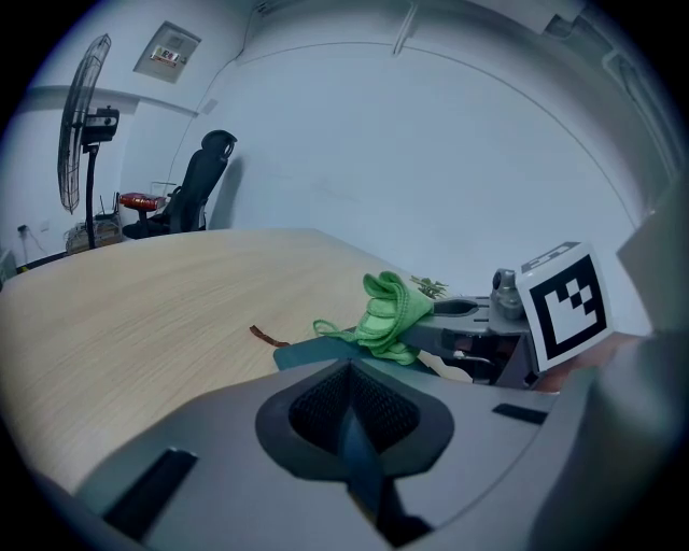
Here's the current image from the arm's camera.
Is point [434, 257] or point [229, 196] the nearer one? point [434, 257]
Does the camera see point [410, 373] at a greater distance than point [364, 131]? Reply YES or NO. NO
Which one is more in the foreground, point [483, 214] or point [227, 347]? point [227, 347]
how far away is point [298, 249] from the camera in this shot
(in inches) about 17.9 in
